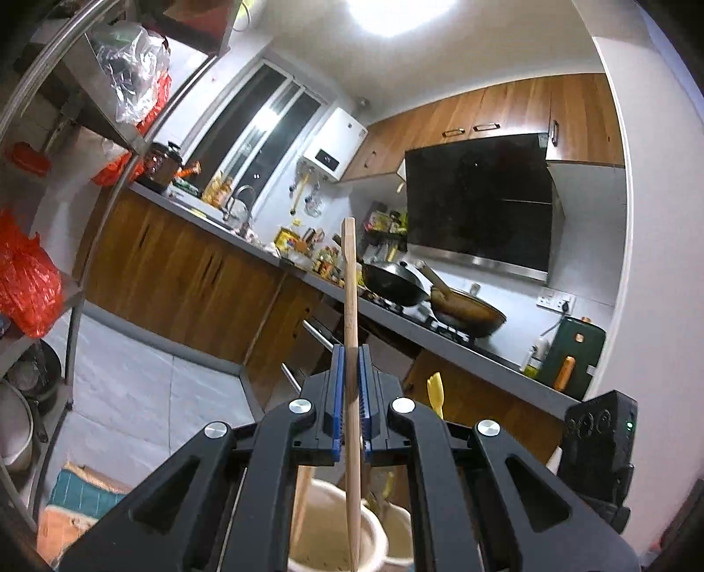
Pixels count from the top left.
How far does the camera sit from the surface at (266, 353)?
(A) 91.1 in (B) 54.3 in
(B) 54.3 in
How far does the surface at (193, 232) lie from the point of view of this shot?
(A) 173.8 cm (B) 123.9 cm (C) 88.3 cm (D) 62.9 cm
(B) 123.9 cm
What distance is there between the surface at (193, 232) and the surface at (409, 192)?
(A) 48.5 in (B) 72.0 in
(A) 48.5 in
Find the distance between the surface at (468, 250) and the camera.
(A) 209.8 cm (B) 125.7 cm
(B) 125.7 cm
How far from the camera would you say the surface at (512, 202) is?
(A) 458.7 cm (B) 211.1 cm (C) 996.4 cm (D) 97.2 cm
(D) 97.2 cm
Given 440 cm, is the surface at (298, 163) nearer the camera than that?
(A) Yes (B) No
(A) Yes
